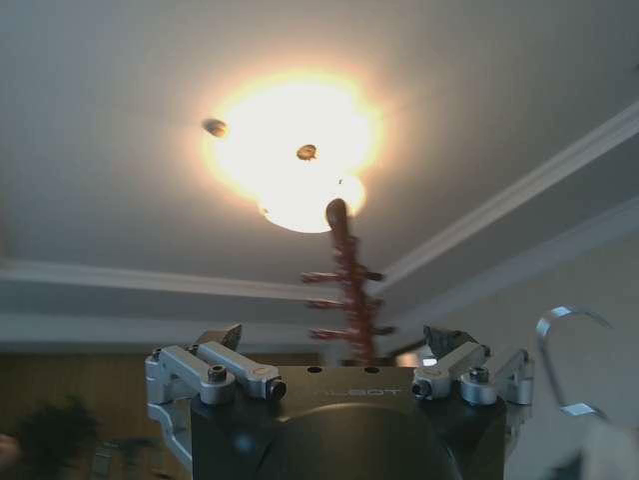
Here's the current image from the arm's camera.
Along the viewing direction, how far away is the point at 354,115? The point at 354,115 sits about 83.7 in away.
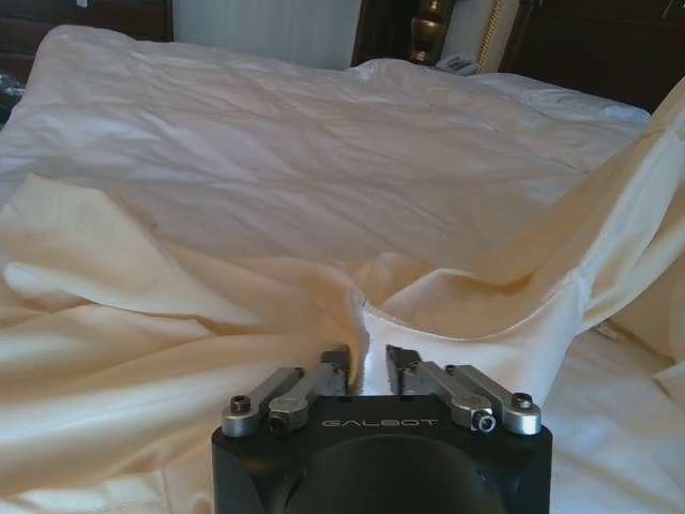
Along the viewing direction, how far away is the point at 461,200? The point at 461,200 sits about 25.0 in away.
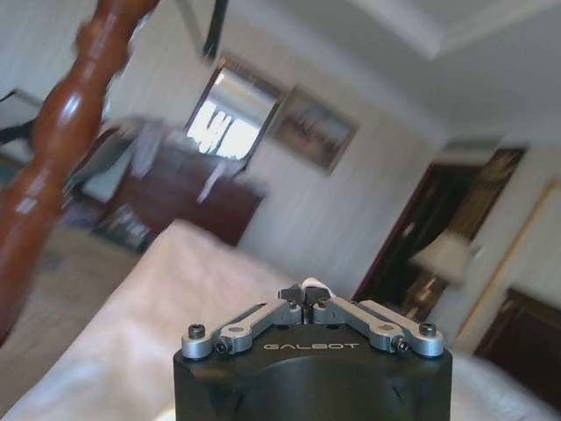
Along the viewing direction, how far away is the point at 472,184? The point at 472,184 sits about 130.3 in away.
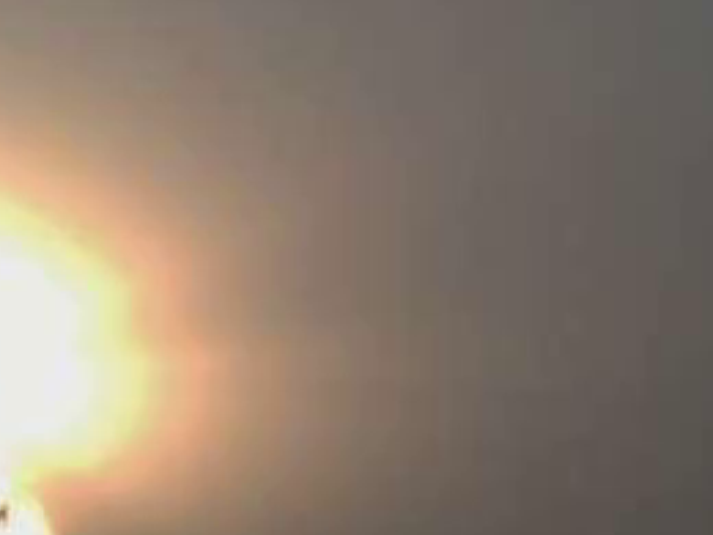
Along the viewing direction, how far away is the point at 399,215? The point at 399,215 sits about 71.7 in away.
